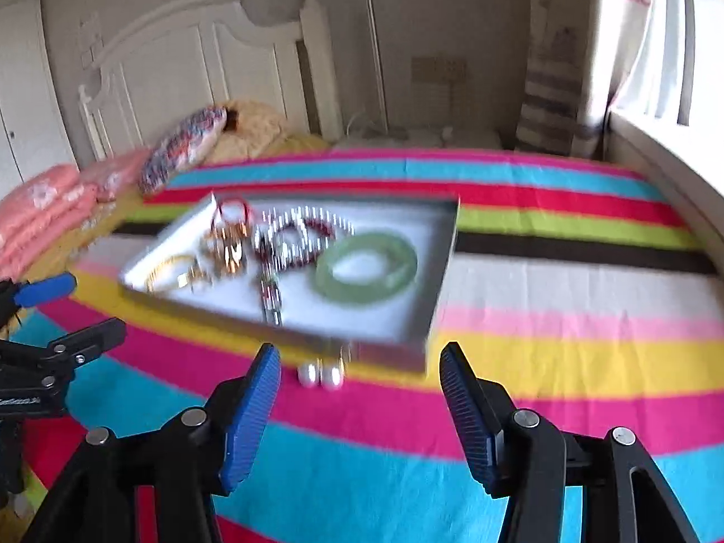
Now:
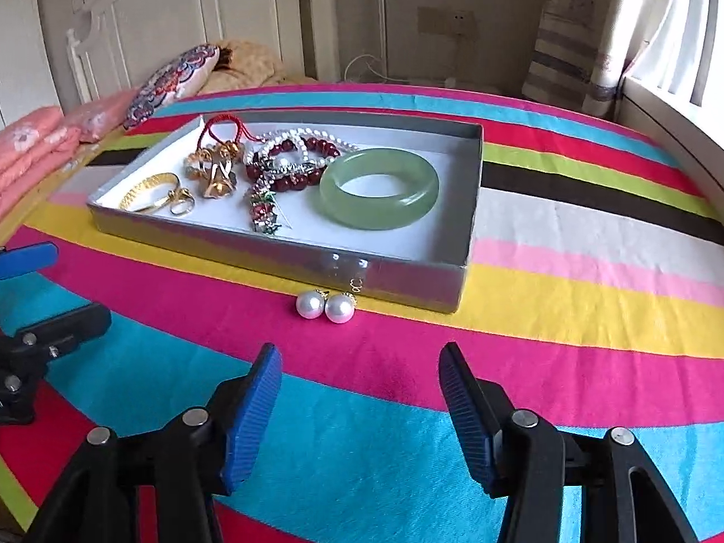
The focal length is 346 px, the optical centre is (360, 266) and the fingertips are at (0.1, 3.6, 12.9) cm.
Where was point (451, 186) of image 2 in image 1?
[431, 258]
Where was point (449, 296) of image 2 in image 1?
[420, 365]
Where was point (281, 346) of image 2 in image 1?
[284, 402]
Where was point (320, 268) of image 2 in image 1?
[316, 344]
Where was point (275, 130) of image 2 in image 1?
[279, 210]
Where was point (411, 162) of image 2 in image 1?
[394, 242]
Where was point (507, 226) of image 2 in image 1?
[479, 292]
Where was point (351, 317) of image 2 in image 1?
[340, 385]
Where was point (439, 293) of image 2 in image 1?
[413, 363]
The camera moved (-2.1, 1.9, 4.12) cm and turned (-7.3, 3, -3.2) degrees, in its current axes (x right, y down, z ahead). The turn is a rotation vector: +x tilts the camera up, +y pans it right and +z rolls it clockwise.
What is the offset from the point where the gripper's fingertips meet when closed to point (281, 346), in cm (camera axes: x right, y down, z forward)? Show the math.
Match in image 1: (284, 402)
Lens distortion: too large to triangulate
Estimated depth ≈ 15.7 cm
Right of the camera = (x - centre x) * depth / focal length = (281 - 360) * 15.7 / 346 = -3.6 cm
Down from the camera = (y - centre y) * depth / focal length = (346 - 266) * 15.7 / 346 = 3.6 cm
From the fingertips = (right, down, depth) - fingertips = (-3.6, 3.6, 15.7) - (0.1, 3.6, 12.9) = (-3.7, 0.0, 2.8) cm
Between the fingers? no
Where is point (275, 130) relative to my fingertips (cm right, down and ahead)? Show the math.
Match in image 1: (279, 210)
Lens distortion: too large to triangulate
Estimated depth ≈ 31.3 cm
Right of the camera ≈ -8.3 cm
Down from the camera ≈ -13.3 cm
From the fingertips = (right, down, depth) - fingertips = (-8.3, -13.3, 31.3) - (0.1, 3.6, 12.9) = (-8.4, -16.9, 18.4) cm
Between the fingers? no
